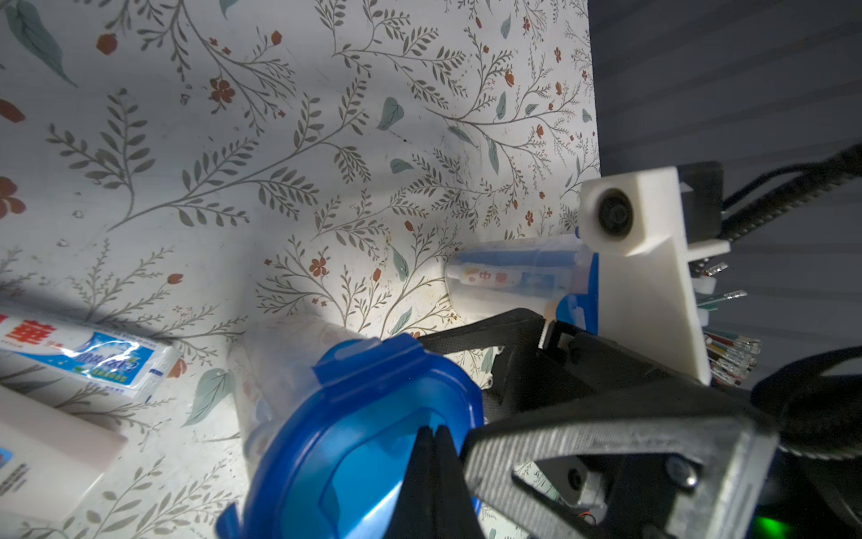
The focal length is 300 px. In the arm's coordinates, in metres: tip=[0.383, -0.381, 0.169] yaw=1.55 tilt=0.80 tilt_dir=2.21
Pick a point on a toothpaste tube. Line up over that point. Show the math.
Toothpaste tube: at (118, 360)
Where the gripper would land: (429, 440)
Error right in the picture ≈ -0.087 m
Error up in the picture ≈ 0.008 m
Picture right, in the arm's axes = (cos(yaw), sin(yaw)) = (cos(1.55), sin(1.55)) = (0.021, 1.000)
Picture up, in the arm's axes = (-sin(yaw), cos(yaw)) = (-1.000, 0.021)
Move = error right × picture right + error up × picture up = -0.087 × (0.021, 1.000) + 0.008 × (-1.000, 0.021) = (-0.010, -0.087) m
New position = tip + move = (0.383, -0.381) + (-0.010, -0.087) = (0.373, -0.468) m
Length of the move = √((-0.010)² + (-0.087)²) = 0.088 m
Lined up already (within 0.02 m)? 0.088 ≥ 0.02, so no
